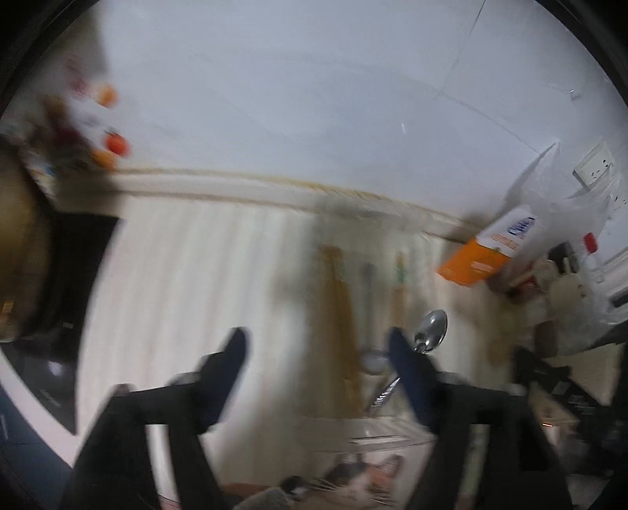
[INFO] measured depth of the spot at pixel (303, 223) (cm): 39.9
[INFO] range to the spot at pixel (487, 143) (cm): 24.8
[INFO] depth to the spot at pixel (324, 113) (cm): 26.0
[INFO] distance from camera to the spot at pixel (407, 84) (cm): 20.4
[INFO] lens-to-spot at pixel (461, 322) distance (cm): 35.9
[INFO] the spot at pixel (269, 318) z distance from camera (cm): 32.9
